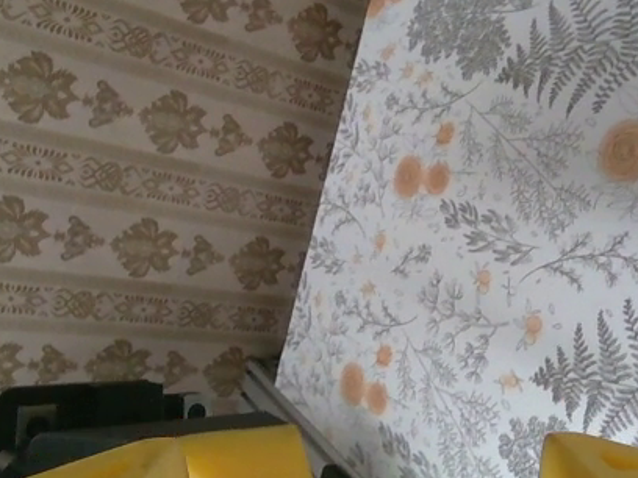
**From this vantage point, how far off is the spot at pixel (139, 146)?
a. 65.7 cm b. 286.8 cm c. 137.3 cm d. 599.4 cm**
a

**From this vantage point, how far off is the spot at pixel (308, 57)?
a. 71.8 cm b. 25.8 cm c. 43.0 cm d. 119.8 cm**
a

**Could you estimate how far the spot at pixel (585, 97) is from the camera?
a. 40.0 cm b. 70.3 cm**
a

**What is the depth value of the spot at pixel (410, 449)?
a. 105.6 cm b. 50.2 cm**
b

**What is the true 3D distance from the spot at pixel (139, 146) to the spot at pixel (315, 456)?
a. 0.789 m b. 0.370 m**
b

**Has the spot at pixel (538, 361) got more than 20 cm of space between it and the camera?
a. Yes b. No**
a

